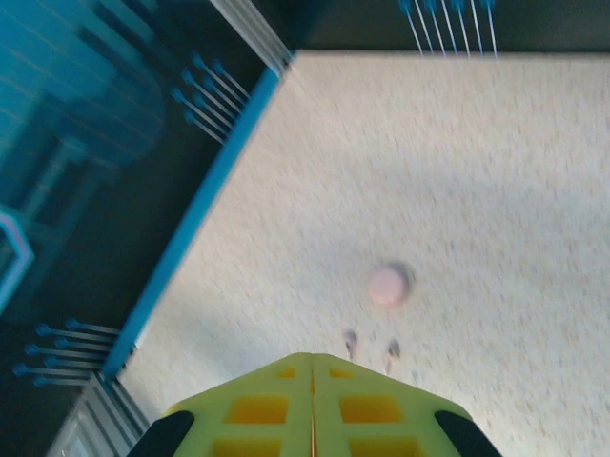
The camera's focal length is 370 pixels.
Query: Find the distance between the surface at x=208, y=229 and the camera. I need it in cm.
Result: It's roughly 68.5 centimeters from the lens.
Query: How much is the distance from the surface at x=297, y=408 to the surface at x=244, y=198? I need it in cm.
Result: It's about 61.5 centimeters.
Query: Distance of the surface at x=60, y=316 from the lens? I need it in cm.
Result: Roughly 63.8 centimeters.
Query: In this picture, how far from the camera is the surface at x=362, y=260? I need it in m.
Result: It's 0.496 meters away.
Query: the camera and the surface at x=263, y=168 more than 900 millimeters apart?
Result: No
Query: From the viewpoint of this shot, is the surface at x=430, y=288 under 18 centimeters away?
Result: No
